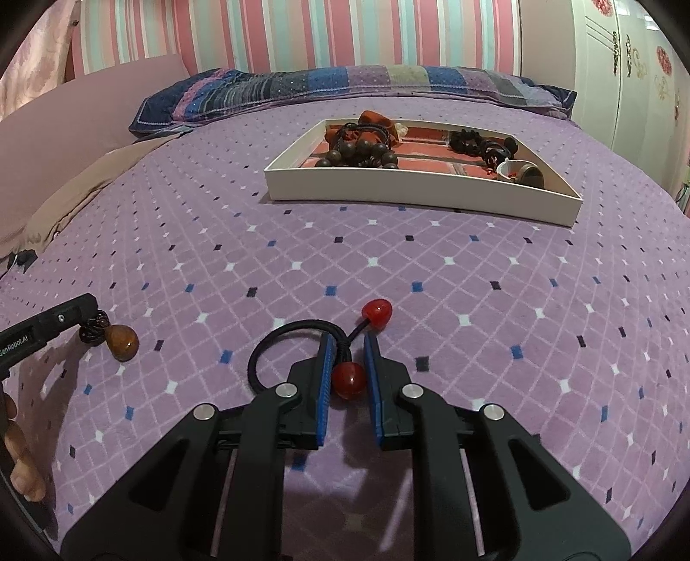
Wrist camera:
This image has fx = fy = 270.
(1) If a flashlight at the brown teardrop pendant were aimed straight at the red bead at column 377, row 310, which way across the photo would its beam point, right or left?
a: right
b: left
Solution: a
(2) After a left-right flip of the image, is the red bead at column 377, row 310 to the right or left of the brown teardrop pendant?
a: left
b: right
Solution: a
